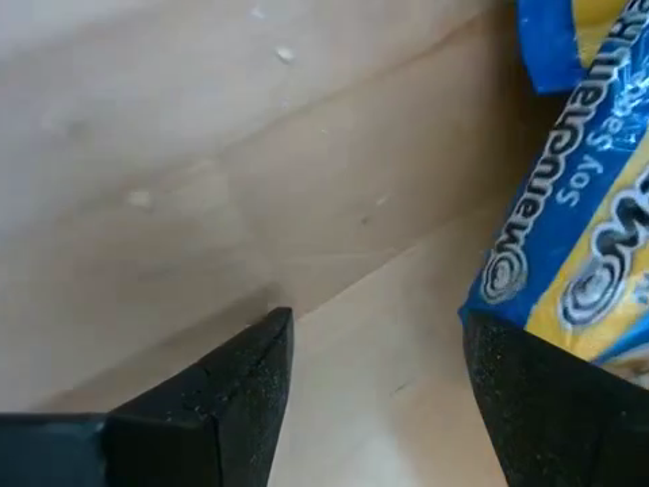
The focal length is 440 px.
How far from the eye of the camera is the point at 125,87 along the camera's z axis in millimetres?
97

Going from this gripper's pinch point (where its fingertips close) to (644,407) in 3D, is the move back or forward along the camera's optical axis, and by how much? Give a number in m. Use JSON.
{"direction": "back", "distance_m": 0.051}

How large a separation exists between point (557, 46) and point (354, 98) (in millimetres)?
56

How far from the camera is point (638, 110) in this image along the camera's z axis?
0.100 m

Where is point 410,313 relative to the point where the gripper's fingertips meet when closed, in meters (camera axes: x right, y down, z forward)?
(0.014, 0.002, 0.028)

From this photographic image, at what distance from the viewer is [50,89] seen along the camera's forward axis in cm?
9.1

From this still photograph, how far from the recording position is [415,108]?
129 mm

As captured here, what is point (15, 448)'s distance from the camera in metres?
0.036

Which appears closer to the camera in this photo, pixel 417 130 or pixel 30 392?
pixel 30 392

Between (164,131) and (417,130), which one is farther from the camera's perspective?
(417,130)

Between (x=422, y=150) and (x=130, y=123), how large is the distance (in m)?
0.080

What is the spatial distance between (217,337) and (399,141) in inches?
2.95

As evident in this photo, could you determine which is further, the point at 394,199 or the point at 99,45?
the point at 394,199

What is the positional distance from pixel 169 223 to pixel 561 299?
94 millimetres

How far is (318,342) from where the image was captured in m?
0.125

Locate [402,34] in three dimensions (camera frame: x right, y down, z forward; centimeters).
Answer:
(2.2, -6.0, 12.4)

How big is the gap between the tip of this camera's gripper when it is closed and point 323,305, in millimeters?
20

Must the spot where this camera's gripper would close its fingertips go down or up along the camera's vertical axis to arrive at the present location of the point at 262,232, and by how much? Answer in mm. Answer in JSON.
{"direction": "up", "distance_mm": 23}

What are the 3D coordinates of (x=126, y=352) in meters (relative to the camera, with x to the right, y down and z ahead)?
(-0.047, 0.026, 0.104)

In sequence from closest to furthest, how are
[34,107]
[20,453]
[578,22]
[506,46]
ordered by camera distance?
1. [20,453]
2. [34,107]
3. [578,22]
4. [506,46]

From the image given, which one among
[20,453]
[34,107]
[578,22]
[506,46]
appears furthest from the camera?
[506,46]

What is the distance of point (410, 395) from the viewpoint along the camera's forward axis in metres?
0.141

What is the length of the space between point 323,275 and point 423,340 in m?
0.043

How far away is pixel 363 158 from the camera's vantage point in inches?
4.87

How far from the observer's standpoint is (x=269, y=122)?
0.111 m

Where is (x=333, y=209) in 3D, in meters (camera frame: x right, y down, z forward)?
(0.002, -0.010, 0.122)

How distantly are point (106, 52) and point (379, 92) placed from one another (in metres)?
0.069
